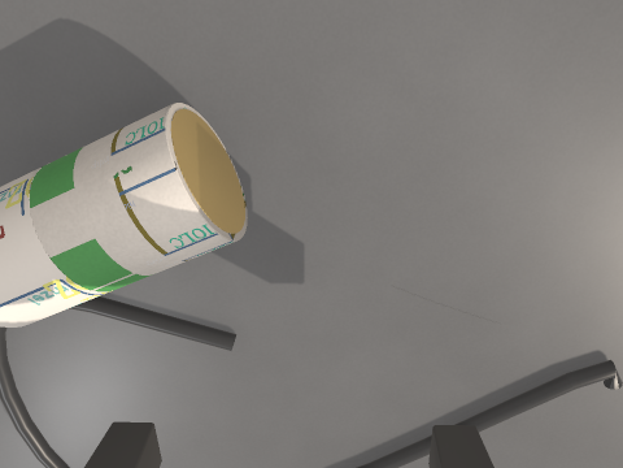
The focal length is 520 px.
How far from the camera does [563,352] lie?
0.157m

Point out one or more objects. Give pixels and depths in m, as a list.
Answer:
- battery [94, 220]: 0.107 m

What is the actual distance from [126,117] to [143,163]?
33mm

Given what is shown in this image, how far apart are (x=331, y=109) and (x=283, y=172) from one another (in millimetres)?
20

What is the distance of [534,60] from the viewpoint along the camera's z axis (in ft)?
0.388

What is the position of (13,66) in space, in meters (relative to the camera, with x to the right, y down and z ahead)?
(-0.071, -0.040, 0.126)

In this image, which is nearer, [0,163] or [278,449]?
[0,163]

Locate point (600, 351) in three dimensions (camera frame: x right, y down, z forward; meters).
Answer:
(0.087, 0.035, 0.156)

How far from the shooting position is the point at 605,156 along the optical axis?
0.128 metres

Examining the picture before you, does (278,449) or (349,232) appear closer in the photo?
(349,232)

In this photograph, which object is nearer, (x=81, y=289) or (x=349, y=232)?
(x=81, y=289)

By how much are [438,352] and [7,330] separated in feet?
0.436

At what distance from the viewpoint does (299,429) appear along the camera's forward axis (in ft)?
0.583

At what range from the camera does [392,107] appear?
0.410ft

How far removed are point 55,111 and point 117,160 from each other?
0.038m

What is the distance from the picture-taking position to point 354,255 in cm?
14.5

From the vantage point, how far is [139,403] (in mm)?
176

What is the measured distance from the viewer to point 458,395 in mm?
167
